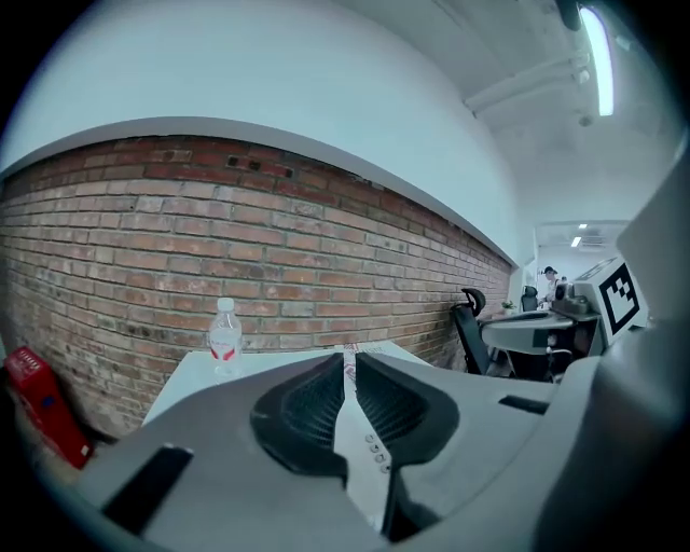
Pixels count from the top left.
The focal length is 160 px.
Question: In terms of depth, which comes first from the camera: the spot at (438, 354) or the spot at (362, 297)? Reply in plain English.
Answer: The spot at (362, 297) is nearer.

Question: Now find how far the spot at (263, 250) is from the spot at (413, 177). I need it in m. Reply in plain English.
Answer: Just about 0.625 metres.

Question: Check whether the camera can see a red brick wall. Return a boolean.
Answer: True

